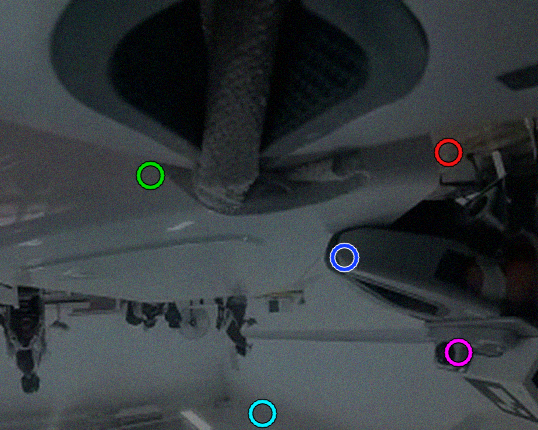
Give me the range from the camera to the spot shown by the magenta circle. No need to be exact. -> 181mm.
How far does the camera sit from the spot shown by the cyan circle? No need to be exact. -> 4814mm.
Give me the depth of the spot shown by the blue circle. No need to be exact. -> 166mm.
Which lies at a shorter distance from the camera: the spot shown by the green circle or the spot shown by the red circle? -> The spot shown by the green circle.
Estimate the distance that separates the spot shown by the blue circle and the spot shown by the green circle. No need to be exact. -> 109mm.
